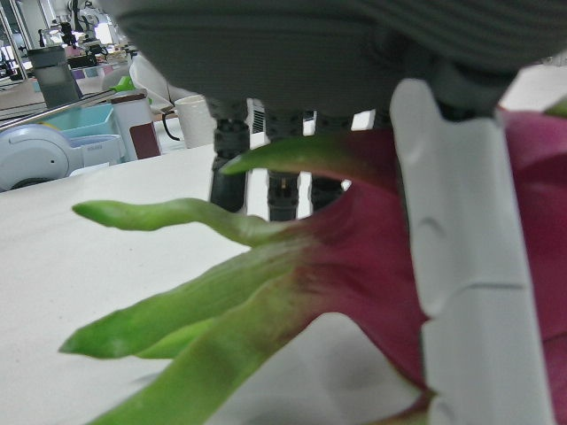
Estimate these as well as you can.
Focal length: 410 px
Q1. How much extra depth does pixel (48,262) have over pixel (312,158)? (Unit: millimetres) Number only.
A1. 186

Q2. what is distance of pixel (429,46) to the camera
(Unit: millimetres) Number only.
A2. 68

Q3. Do you have the fruit in sight?
A3. yes

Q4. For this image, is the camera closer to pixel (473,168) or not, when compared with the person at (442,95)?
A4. not visible

